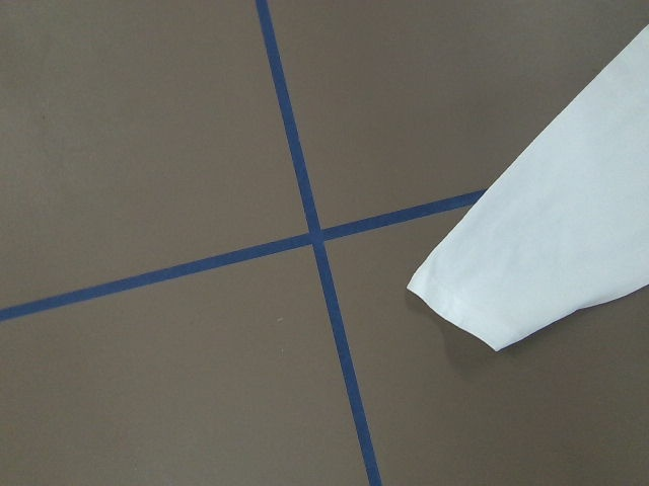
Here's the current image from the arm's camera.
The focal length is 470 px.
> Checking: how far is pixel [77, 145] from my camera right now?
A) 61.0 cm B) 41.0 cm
B
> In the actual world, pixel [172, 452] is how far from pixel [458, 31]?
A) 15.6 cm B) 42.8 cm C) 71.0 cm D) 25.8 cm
B
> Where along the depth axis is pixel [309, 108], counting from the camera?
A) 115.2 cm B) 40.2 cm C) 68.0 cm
B
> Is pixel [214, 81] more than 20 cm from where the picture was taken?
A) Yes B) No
A
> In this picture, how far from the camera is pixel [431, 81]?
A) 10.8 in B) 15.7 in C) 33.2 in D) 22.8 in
B
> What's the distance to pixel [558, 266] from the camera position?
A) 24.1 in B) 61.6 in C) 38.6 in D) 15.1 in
D
